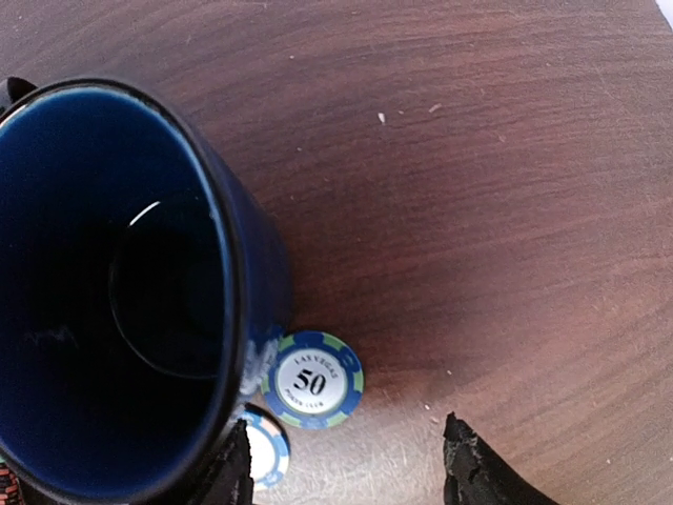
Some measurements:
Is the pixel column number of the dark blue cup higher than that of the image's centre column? no
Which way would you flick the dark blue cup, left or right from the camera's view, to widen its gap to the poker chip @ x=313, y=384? left
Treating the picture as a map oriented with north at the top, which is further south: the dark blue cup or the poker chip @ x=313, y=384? the poker chip
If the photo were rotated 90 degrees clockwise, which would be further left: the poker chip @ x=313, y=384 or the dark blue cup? the poker chip
